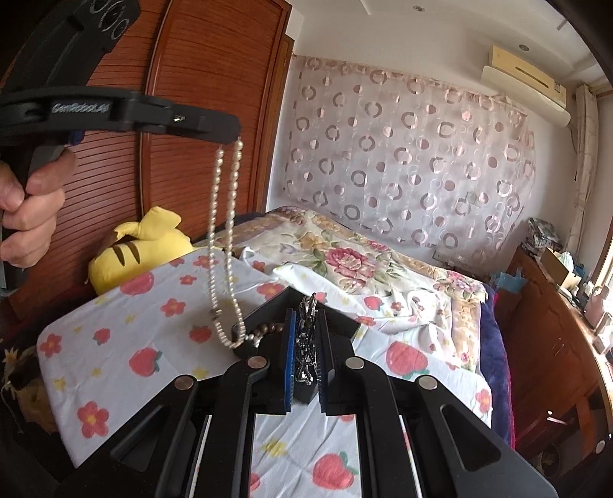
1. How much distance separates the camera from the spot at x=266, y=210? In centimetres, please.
It's about 251.3 centimetres away.
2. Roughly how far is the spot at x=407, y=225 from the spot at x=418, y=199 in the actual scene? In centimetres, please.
That's roughly 26.2 centimetres.
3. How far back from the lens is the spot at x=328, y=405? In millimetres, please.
The spot at x=328, y=405 sits about 67 millimetres away.
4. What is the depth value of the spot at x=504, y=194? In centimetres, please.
Depth: 137.4 centimetres.
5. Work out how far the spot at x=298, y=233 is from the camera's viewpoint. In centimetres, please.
Depth: 126.3 centimetres.
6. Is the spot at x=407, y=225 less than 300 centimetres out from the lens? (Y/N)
Y.
